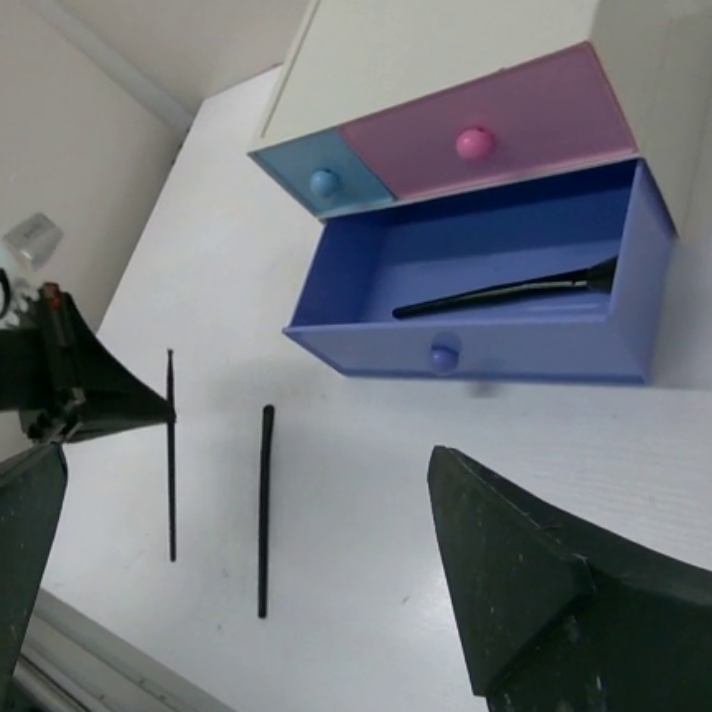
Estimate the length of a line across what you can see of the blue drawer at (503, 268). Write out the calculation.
Physical span ≈ 22.8 cm
Opposite edges: (312, 264), (664, 272)
Apparent span = sqrt((664 - 312)^2 + (272 - 264)^2) = 352 px
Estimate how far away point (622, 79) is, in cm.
29.9
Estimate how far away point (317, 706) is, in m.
0.405
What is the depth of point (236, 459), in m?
0.558
